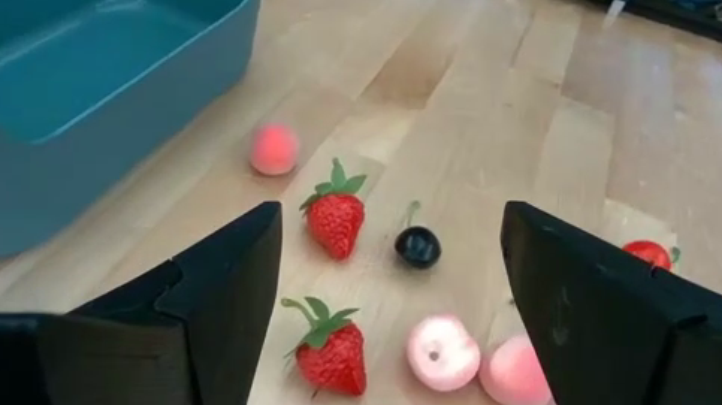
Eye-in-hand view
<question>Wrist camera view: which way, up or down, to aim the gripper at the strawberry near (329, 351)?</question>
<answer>down</answer>
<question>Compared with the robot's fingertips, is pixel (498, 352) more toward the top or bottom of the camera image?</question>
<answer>bottom</answer>
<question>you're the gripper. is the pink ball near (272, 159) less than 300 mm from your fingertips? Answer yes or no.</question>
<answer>yes</answer>
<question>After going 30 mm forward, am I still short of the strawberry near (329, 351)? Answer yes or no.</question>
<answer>yes</answer>
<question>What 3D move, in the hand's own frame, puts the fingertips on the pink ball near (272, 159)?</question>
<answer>52 mm to the left, 57 mm down, 182 mm forward</answer>
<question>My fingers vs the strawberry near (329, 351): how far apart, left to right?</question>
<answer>14 mm to the left</answer>
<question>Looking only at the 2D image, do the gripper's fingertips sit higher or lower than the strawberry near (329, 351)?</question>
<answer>higher</answer>
